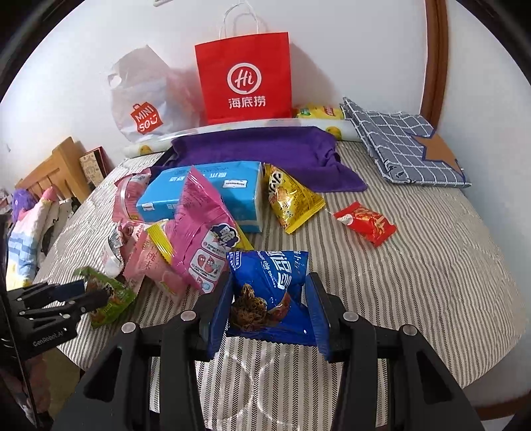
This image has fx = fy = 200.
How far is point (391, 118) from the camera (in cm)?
42.4
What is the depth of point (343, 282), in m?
0.190
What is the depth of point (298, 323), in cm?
10.1
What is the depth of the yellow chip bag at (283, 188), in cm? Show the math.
True size: about 8.5 cm
Edges: (265, 167), (308, 219)
Size in pixels = sqrt((308 - 265)^2 + (219 - 167)^2) = 67 px
Depth = focal length * true size / size in pixels = 200 * 8.5 / 67 = 25.4 cm
